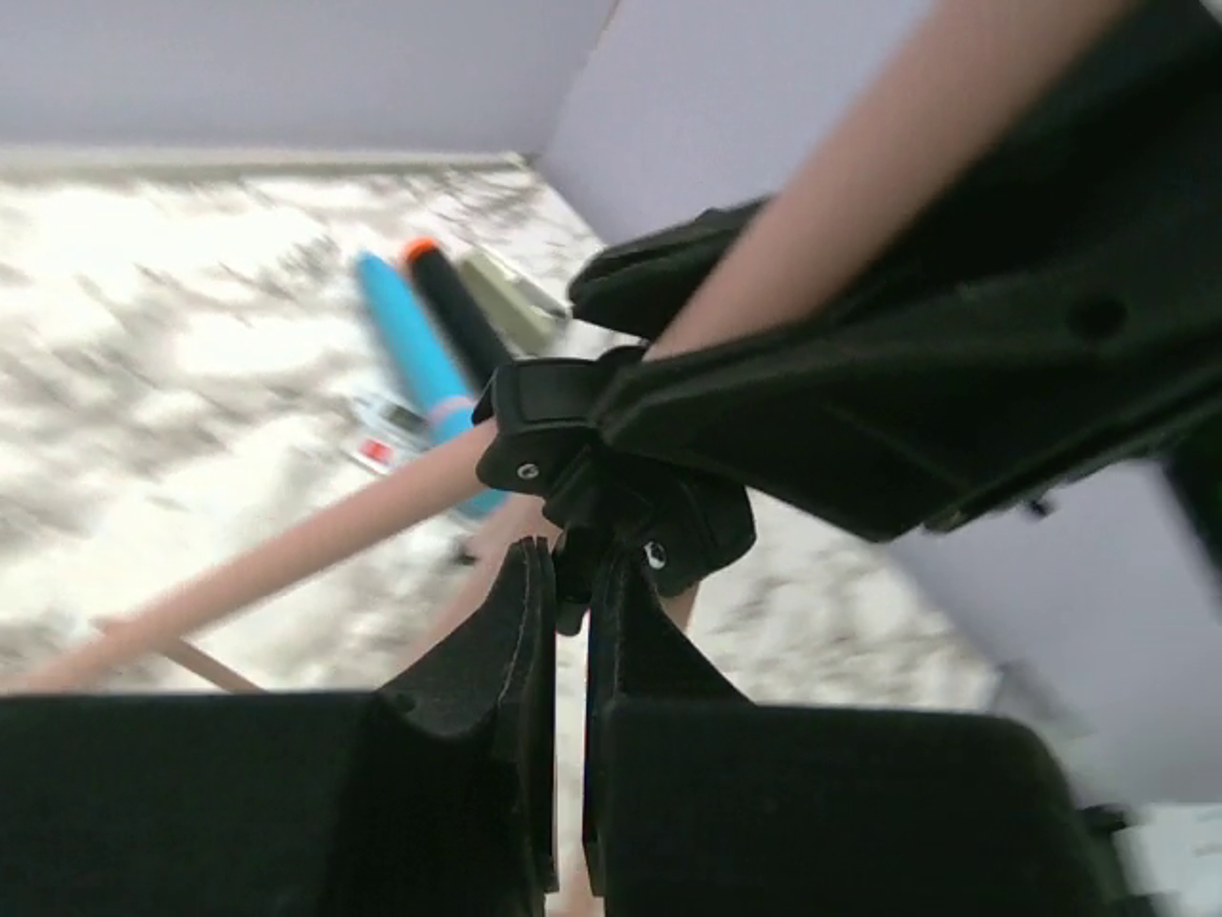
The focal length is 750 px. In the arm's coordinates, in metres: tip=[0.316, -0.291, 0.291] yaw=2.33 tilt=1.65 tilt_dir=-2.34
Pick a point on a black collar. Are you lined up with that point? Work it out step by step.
Black collar: pixel (611, 478)
Spot straight below the gripper: (583, 562)
Gap right in the picture ≈ -0.002 m
Gap up in the picture ≈ 0.010 m
Picture right, in the arm's axes = (cos(yaw), sin(yaw)) = (cos(2.33), sin(2.33)) = (-0.688, 0.725)
Picture up, in the arm's axes = (-sin(yaw), cos(yaw)) = (-0.725, -0.688)
Move = gap right · picture right + gap up · picture up = -0.002 · (-0.688, 0.725) + 0.010 · (-0.725, -0.688) = (-0.006, -0.008) m
Target = tip + move = (0.316, -0.291) + (-0.006, -0.008) = (0.310, -0.299) m
Distance to move = √((-0.006)² + (-0.008)²) = 0.010 m
Lined up (within 0.02 m)? 0.010 < 0.02, so yes
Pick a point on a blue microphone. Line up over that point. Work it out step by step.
Blue microphone: pixel (411, 344)
Spot straight below the gripper: (583, 562)
Gap right in the picture ≈ -0.026 m
Gap up in the picture ≈ 0.337 m
Picture right, in the arm's axes = (cos(yaw), sin(yaw)) = (cos(2.33), sin(2.33)) = (-0.688, 0.725)
Picture up, in the arm's axes = (-sin(yaw), cos(yaw)) = (-0.725, -0.688)
Move = gap right · picture right + gap up · picture up = -0.026 · (-0.688, 0.725) + 0.337 · (-0.725, -0.688) = (-0.226, -0.251) m
Target = tip + move = (0.316, -0.291) + (-0.226, -0.251) = (0.090, -0.542) m
Distance to move = √((-0.226)² + (-0.251)²) = 0.338 m
Already lined up (within 0.02 m)? 0.338 ≥ 0.02, so no
